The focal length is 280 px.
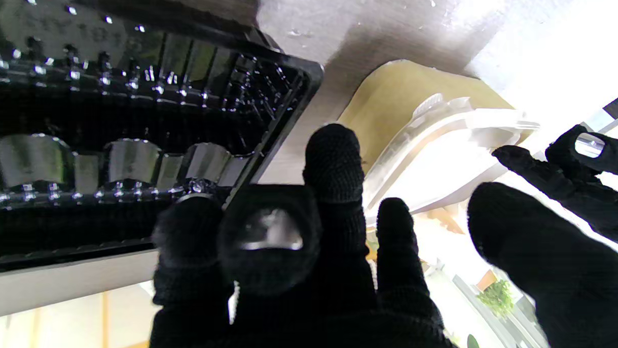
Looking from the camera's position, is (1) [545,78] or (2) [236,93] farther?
(1) [545,78]

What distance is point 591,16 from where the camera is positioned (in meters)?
0.224

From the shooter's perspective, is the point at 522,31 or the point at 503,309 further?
the point at 503,309

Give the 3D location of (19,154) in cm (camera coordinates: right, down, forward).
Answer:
(-10.1, -0.7, 9.8)

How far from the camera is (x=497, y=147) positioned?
0.227m

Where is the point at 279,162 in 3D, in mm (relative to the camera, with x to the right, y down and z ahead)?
(-23, -10, 224)

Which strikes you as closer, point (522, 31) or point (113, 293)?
point (522, 31)

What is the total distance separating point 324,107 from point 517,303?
0.581 meters

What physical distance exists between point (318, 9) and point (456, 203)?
69.4cm

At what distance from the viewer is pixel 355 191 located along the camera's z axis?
7.9 centimetres

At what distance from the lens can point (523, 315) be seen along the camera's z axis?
1.619 ft

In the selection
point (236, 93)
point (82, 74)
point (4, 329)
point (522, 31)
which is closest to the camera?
point (82, 74)

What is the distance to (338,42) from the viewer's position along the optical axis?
0.147 m

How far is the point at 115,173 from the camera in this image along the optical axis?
0.396 ft

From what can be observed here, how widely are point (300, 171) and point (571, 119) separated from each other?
0.535 m

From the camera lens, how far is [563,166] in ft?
0.705

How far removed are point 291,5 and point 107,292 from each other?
1.119 feet

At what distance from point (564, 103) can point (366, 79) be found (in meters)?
0.401

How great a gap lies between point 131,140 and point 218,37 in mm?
62

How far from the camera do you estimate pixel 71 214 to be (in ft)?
0.533

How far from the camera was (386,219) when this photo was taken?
0.404ft

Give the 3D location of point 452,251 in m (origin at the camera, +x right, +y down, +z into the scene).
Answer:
(0.282, 0.152, 0.535)

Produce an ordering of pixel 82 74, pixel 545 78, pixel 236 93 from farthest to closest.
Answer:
1. pixel 545 78
2. pixel 236 93
3. pixel 82 74
